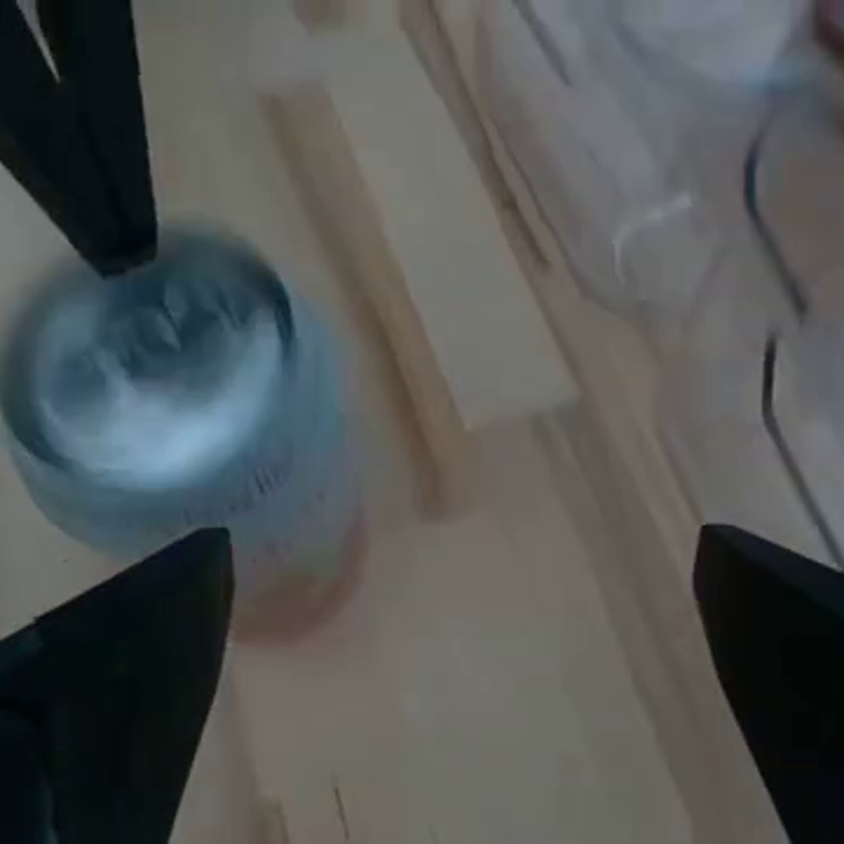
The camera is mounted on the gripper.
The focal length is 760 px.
fingertips to the can @ <167, 371>: 5.4 centimeters
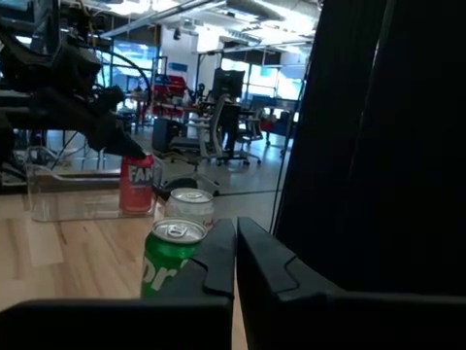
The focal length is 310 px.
fingertips to the green can @ <177, 234>: 19.1 centimeters
